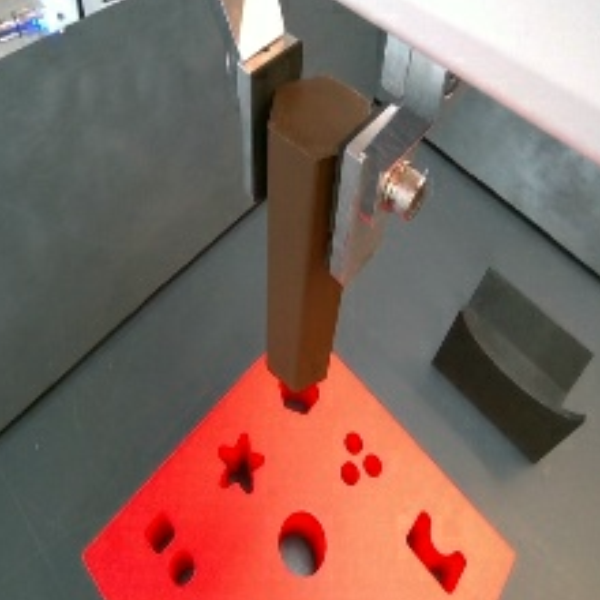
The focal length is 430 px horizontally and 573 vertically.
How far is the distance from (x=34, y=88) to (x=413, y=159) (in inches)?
18.17

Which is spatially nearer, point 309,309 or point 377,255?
point 309,309

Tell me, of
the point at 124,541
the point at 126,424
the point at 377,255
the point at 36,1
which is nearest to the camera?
the point at 124,541

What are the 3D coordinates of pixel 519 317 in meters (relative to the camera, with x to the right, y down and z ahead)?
(0.234, 0.014, 0.464)

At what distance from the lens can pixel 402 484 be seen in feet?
1.13

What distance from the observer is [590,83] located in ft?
0.20

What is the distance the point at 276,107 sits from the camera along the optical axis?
0.14 meters

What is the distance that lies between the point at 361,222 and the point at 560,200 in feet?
1.66

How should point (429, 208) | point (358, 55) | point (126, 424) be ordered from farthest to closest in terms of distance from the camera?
1. point (358, 55)
2. point (429, 208)
3. point (126, 424)

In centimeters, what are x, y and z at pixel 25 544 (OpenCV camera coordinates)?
(-22.3, 15.0, 33.5)

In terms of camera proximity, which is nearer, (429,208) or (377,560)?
(377,560)

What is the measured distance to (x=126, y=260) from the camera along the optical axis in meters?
0.43

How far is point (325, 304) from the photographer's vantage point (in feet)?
0.57

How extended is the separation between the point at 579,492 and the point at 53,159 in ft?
1.79

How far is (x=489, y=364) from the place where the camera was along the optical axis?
40.2cm

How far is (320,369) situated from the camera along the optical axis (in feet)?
0.68

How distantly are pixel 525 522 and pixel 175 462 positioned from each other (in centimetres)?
31.2

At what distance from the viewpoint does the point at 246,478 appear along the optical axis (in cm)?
36.6

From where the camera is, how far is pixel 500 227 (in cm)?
56.2

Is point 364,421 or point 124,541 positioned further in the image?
point 364,421

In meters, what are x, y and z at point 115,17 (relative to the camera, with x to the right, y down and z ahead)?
(-0.180, -0.208, 0.407)

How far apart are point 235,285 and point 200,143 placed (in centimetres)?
12.6

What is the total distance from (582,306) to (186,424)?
1.524 ft
